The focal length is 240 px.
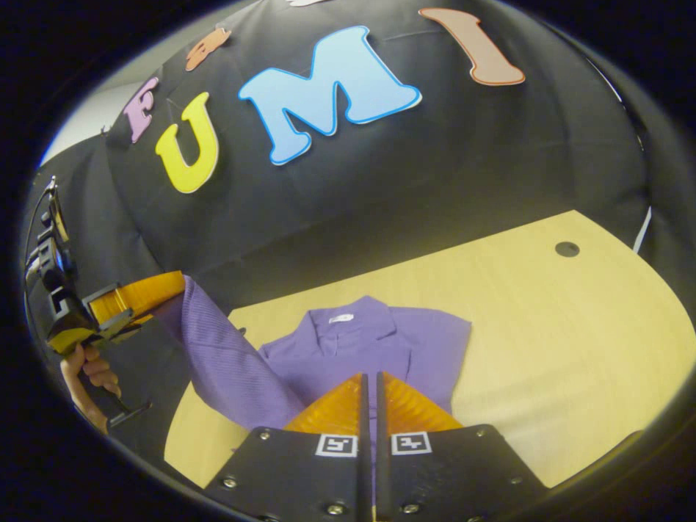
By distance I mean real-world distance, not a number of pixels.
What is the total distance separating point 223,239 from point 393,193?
500 millimetres

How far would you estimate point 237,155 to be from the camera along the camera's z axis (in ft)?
1.540

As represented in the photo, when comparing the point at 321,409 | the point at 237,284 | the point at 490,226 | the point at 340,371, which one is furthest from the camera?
the point at 237,284

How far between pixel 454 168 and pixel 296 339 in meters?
0.503

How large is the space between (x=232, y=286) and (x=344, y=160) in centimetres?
60.1

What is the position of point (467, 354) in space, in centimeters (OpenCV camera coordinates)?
(15.2, 13.8, 25.5)

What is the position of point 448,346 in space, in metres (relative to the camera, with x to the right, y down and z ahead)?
(0.132, 0.129, 0.273)

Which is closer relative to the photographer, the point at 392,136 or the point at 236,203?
the point at 392,136

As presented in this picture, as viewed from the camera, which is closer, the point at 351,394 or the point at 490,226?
the point at 351,394

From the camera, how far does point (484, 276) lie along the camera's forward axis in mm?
357

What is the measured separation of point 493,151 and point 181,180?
2.656ft

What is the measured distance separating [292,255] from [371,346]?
341 mm

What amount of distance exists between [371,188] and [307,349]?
38.1 centimetres

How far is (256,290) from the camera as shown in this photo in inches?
28.40

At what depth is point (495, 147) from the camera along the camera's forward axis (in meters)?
0.341

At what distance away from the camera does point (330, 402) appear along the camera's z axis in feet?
0.331

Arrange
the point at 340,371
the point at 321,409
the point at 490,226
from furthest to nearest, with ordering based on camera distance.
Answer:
1. the point at 490,226
2. the point at 340,371
3. the point at 321,409

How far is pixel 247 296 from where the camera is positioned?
759 mm

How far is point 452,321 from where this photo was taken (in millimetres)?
314

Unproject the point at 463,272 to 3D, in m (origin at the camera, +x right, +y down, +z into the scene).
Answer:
(0.212, 0.024, 0.397)

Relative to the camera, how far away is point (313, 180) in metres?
0.457

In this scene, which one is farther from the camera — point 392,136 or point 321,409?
point 392,136

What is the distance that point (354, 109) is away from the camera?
1.145 feet
